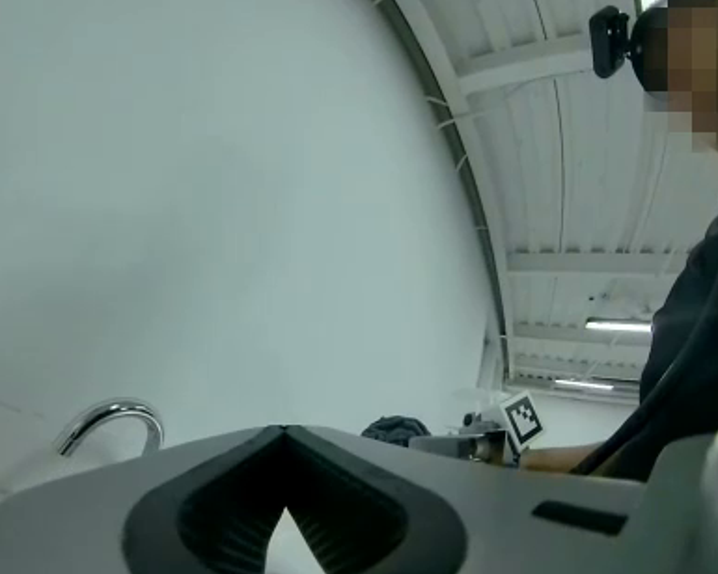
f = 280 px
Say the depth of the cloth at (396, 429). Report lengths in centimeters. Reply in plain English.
Seen from the camera, the cloth at (396, 429) lies at a depth of 35.4 centimeters.
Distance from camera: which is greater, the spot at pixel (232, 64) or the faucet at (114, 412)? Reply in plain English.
Comparing how far the spot at pixel (232, 64) and the faucet at (114, 412) are from the camera, the farther is the spot at pixel (232, 64).
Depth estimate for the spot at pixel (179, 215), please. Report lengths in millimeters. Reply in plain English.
The camera sees the spot at pixel (179, 215) at a depth of 346 millimeters.
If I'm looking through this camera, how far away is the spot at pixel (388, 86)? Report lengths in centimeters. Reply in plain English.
In this image, the depth of the spot at pixel (388, 86) is roughly 101.1 centimeters.
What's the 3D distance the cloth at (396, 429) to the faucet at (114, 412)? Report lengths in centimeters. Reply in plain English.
Measured in 3D, the distance from the cloth at (396, 429) to the faucet at (114, 412) is 33.5 centimeters.
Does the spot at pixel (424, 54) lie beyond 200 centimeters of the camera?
No.
